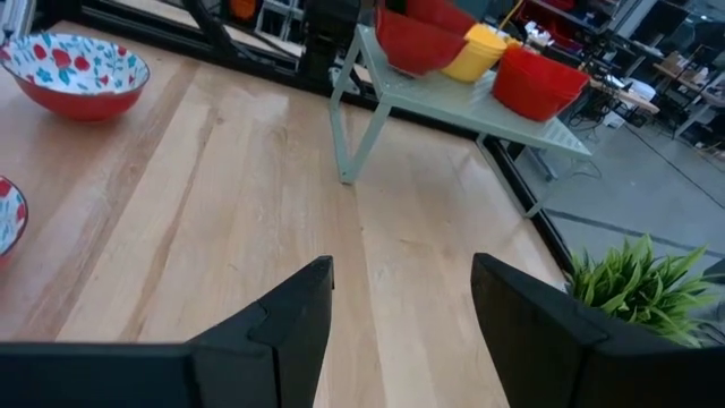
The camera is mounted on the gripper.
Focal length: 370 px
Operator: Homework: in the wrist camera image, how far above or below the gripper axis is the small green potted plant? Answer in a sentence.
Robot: The gripper's vertical error to the small green potted plant, expressed in its own frame, is 117 millimetres down.
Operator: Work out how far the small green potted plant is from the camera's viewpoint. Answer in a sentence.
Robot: The small green potted plant sits 311 millimetres from the camera.
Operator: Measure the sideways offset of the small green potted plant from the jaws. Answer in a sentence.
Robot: To line the gripper up with the small green potted plant, it needs to move 225 millimetres to the right.
